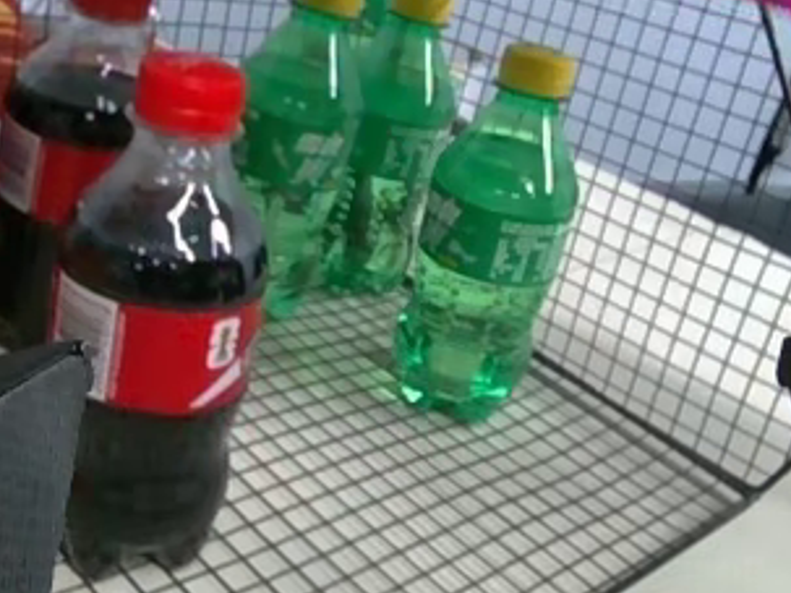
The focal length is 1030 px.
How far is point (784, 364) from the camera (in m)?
0.11
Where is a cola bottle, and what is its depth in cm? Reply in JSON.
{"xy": [163, 246], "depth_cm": 27.3}
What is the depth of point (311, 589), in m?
0.33
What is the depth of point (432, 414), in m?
0.45
